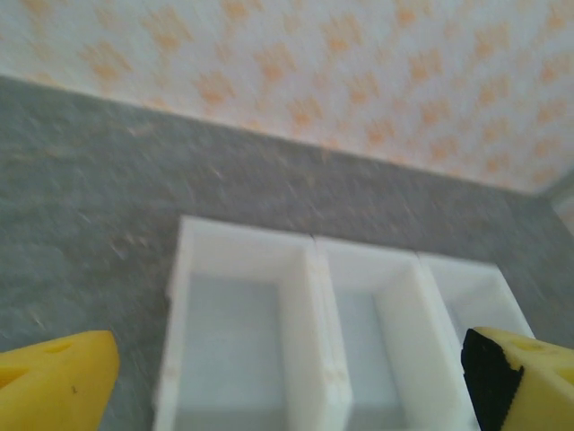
Point (335, 191) is how far from the camera? [metres] -> 0.517
How far do you reckon point (272, 324) is from point (506, 26)? [metres] -> 0.513
What is the true 3D distance from point (264, 142) to point (279, 117)? [metres] -> 0.055
I want to know how far point (279, 117) is from the camera. [metres] -> 0.551
